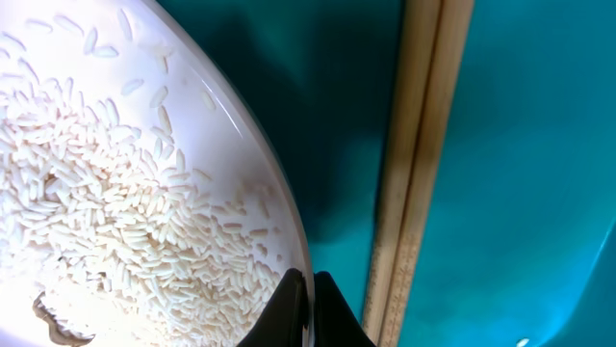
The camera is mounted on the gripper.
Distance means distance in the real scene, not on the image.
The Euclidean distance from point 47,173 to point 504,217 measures 14.4 centimeters.
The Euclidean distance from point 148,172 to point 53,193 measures 3.4 centimeters.
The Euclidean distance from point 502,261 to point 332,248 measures 5.8 centimeters.
